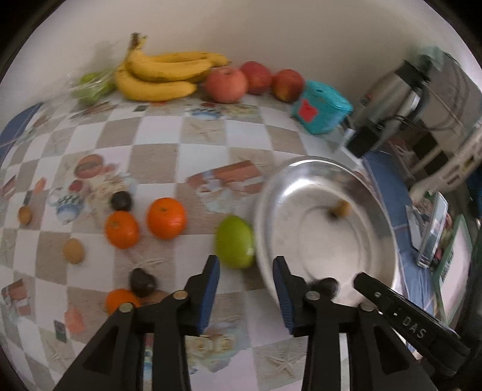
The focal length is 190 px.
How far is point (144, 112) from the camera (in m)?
0.236
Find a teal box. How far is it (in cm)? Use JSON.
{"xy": [320, 107], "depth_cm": 26.6}
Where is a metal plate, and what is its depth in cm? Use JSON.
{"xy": [295, 226], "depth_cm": 22.0}
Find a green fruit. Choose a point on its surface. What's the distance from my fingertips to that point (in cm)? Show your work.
Where the fingertips would meet: at (243, 259), depth ~ 13.1 cm
Green fruit: at (235, 241), depth ~ 15.9 cm
Forward = object depth - fingertip depth = 15.9 - 13.1 = 2.8 cm
Right of the fingertips ~ -0.8 cm
Down from the fingertips ~ -0.9 cm
Distance = sqrt(forward**2 + right**2 + down**2) = sqrt(2.8**2 + (-0.8)**2 + (-0.9)**2) = 3.0 cm
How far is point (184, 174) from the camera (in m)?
0.210
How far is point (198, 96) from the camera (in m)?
0.288
